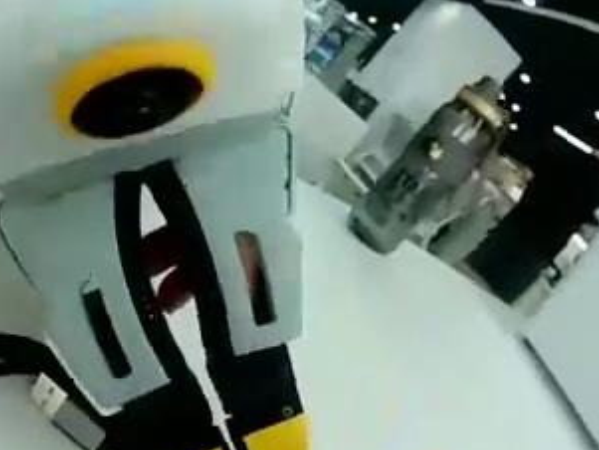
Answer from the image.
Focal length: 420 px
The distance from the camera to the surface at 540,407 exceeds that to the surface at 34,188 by 13.0 in.
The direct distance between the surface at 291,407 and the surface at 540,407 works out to 18.0 in.
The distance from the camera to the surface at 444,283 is 22.5 in.
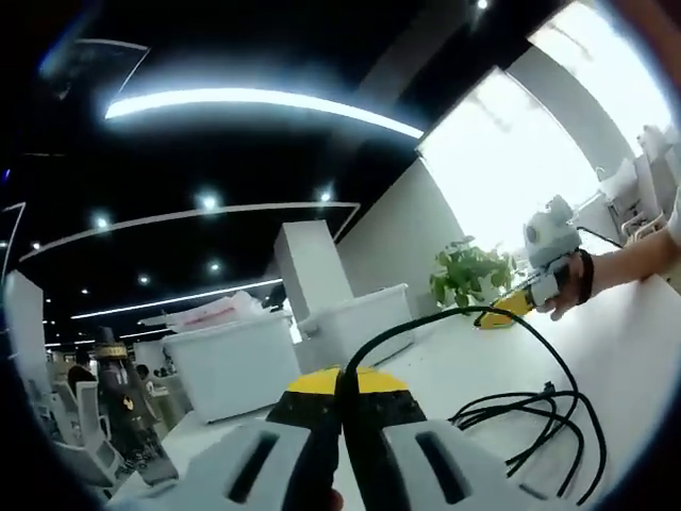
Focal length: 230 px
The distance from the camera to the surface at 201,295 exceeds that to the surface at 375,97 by 84.6 in.
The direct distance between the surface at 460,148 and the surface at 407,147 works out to 32.8 in.
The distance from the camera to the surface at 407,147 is 113.0 in.
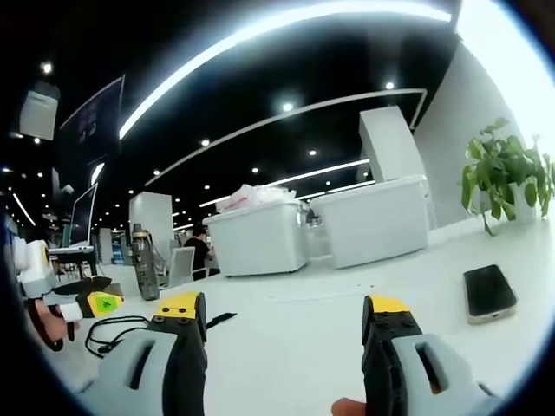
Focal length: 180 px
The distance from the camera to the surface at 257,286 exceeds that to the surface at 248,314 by 8.7 in.
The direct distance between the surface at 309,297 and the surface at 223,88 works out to 106.9 in.
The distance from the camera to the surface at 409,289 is 9.9 in.
